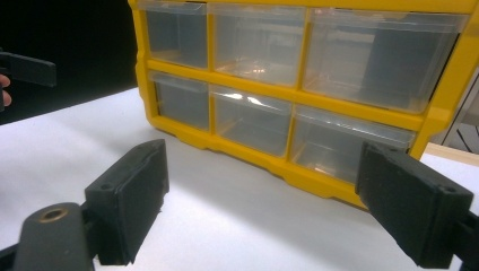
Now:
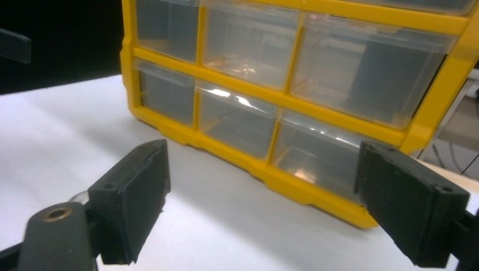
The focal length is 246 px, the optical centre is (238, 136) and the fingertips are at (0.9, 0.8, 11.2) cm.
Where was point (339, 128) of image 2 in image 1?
[355, 118]
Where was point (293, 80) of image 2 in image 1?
[304, 76]
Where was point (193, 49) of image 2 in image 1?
[204, 55]
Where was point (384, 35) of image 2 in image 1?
[392, 21]
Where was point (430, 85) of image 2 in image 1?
[445, 66]
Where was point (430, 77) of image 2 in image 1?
[445, 58]
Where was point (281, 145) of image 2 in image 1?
[298, 141]
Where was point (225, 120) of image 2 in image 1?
[240, 121]
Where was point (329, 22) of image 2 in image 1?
[335, 15]
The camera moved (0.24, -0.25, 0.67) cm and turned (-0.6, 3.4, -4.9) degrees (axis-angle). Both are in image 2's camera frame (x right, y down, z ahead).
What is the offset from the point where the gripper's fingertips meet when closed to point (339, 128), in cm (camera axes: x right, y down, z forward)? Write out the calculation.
Same point in image 1: (355, 118)
Lens distortion: small
Corrected for the turn = (355, 118) rotated by (0.6, -3.4, 4.9) degrees = (339, 125)
Parallax in y = 125 − 128 = -3 px, too small to triangulate
Estimated depth ≈ 24.4 cm
Right of the camera = (x − centre x) × depth / focal length = (339 − 238) × 24.4 / 246 = 10.0 cm
Down from the camera = (y − centre y) × depth / focal length = (128 − 136) × 24.4 / 246 = -0.8 cm
Offset = (right, down, depth) − fingertips = (10.0, -0.8, 24.4) − (0.9, 0.8, 11.2) = (9.1, -1.6, 13.2) cm
Between the fingers? no
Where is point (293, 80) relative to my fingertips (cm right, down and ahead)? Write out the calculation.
Same point in image 1: (304, 76)
Lens distortion: small
Corrected for the turn = (304, 76) rotated by (0.6, -3.4, 4.9) degrees = (294, 79)
Parallax in x = 294 − 293 = 1 px, too small to triangulate
Estimated depth ≈ 25.8 cm
Right of the camera = (x − centre x) × depth / focal length = (293 − 238) × 25.8 / 246 = 5.8 cm
Down from the camera = (y − centre y) × depth / focal length = (80 − 136) × 25.8 / 246 = -5.9 cm
Offset = (right, down, depth) − fingertips = (5.8, -5.9, 25.8) − (0.9, 0.8, 11.2) = (4.9, -6.7, 14.6) cm
Between the fingers? no
